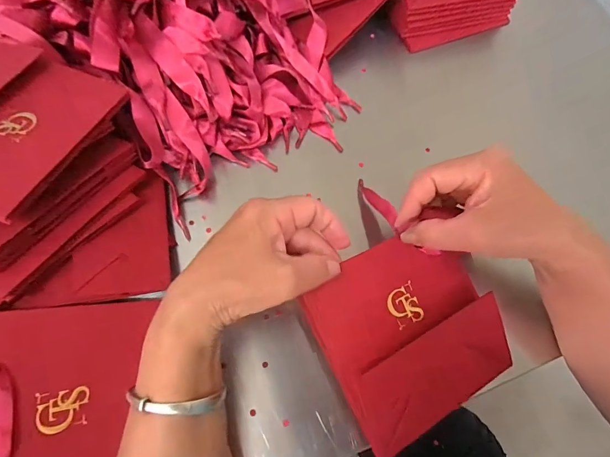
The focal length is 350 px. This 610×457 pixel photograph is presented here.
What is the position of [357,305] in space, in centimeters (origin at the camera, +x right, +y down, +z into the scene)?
(3.9, 5.8, 25.6)

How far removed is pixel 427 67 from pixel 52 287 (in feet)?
1.76

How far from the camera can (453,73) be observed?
517 mm

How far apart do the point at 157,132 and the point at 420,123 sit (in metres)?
0.40

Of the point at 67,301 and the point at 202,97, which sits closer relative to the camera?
the point at 67,301

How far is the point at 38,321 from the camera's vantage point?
0.24 m

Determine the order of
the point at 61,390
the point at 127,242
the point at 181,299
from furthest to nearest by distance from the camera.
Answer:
1. the point at 127,242
2. the point at 61,390
3. the point at 181,299

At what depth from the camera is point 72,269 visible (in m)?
0.27

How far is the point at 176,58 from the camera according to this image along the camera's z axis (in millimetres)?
312

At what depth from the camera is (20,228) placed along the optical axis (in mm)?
237

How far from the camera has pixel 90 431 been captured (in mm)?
236

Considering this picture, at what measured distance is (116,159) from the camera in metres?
0.30

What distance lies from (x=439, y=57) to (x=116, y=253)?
0.50 m

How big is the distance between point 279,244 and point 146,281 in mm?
142

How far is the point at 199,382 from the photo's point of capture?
20.1 cm

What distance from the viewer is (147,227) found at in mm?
303

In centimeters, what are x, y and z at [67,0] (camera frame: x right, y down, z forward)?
(-21.8, -20.9, 32.7)

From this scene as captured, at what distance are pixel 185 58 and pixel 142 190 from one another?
0.402ft

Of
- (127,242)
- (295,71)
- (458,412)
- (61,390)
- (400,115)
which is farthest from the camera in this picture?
(400,115)

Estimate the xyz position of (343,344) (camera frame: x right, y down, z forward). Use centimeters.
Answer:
(2.8, 8.4, 24.8)

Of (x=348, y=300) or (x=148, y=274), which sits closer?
(x=348, y=300)

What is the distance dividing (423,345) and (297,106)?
0.862ft

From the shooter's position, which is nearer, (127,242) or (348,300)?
(348,300)
